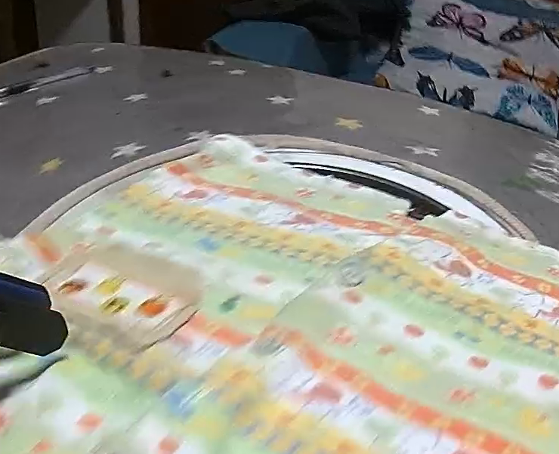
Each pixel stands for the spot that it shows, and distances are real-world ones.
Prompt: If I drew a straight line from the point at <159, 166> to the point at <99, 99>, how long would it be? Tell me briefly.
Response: Best guess: 18.4 cm.

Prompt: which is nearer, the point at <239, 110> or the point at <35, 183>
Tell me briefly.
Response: The point at <35, 183> is in front.

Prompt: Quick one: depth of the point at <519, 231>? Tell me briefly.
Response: 34.8 cm, roughly.

